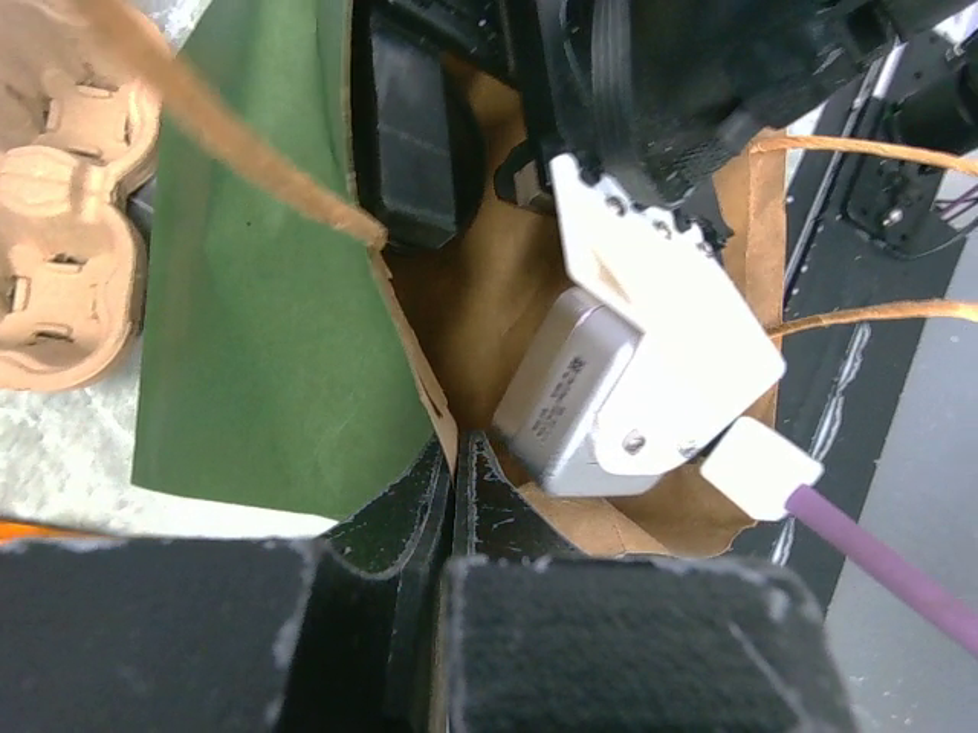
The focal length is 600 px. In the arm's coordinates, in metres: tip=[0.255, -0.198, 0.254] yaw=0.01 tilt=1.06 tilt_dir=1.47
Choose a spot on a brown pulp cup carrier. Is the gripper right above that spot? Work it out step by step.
Brown pulp cup carrier: pixel (80, 121)
Where the gripper would land: (406, 457)
Error right in the picture ≈ -0.200 m
Error up in the picture ≈ 0.192 m
Picture right, in the arm's axes = (cos(yaw), sin(yaw)) = (cos(0.01), sin(0.01)) = (1.000, 0.010)
Picture up, in the arm's axes = (-sin(yaw), cos(yaw)) = (-0.010, 1.000)
Move = error right * picture right + error up * picture up = -0.200 * (1.000, 0.010) + 0.192 * (-0.010, 1.000) = (-0.202, 0.190) m
Target = tip + move = (0.255, -0.198) + (-0.202, 0.190) = (0.053, -0.008) m
Distance to move = sqrt((-0.202)^2 + 0.190^2) = 0.277 m
Lined up (within 0.02 m)? 0.277 >= 0.02, so no
